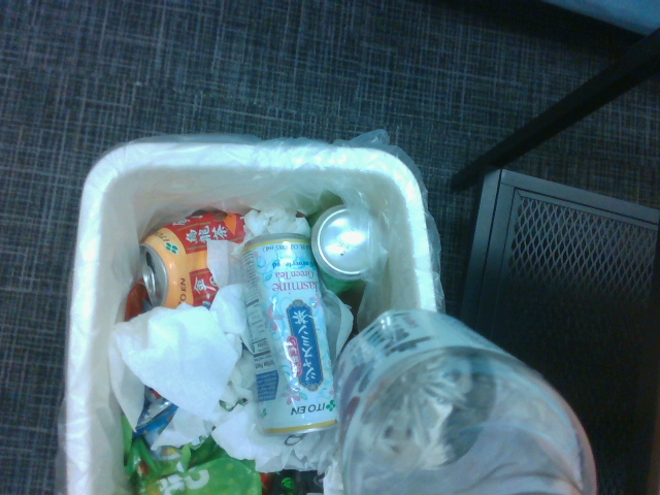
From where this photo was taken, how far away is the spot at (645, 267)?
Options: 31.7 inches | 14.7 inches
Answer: 31.7 inches
